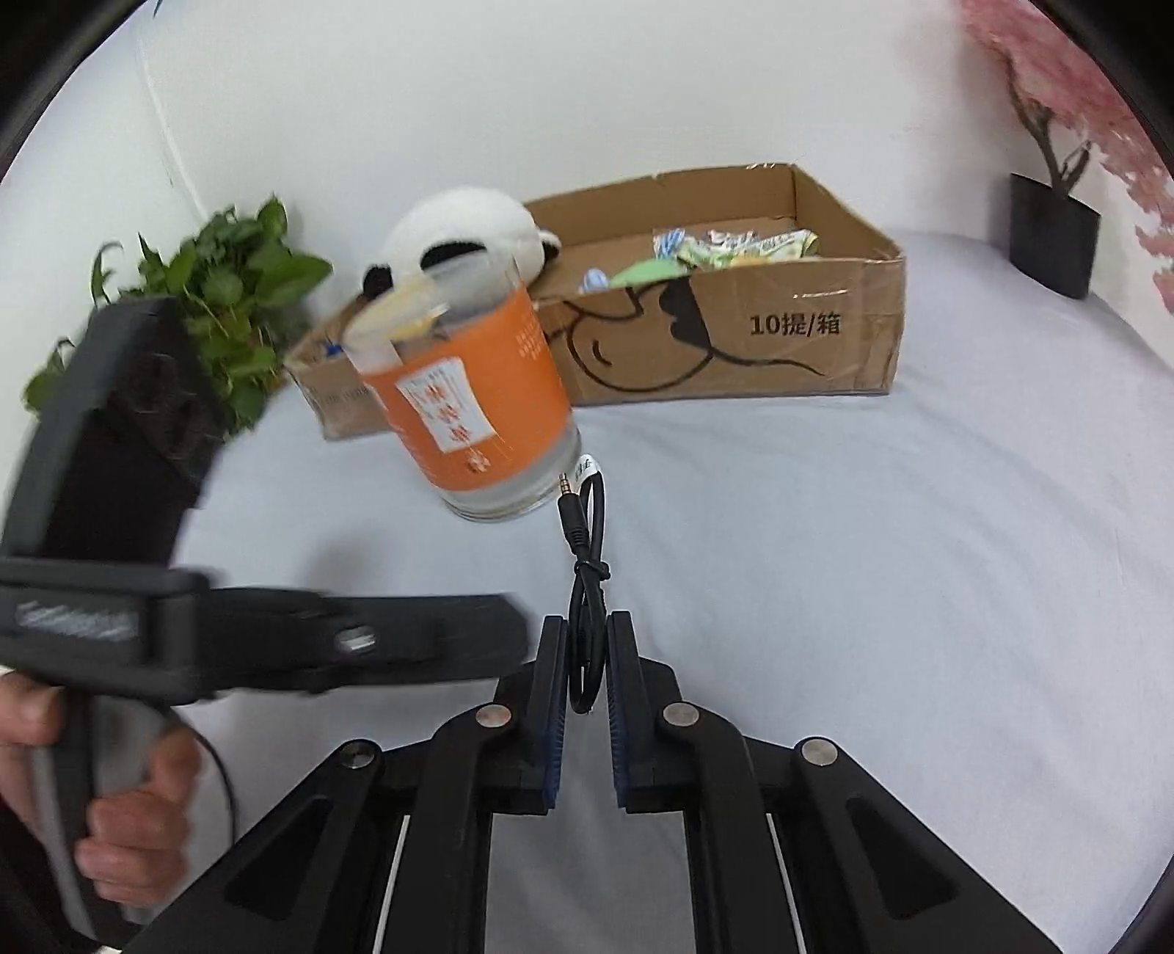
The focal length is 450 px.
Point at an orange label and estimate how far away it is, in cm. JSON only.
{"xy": [478, 405], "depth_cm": 16.3}
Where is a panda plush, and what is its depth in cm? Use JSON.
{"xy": [454, 223], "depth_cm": 30.5}
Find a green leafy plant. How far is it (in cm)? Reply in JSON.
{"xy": [234, 279], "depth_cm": 43.4}
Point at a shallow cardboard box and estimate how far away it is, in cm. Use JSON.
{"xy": [808, 326], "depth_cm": 18.3}
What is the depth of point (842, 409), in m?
0.19
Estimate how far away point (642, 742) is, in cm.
7.2
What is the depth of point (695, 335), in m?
0.20
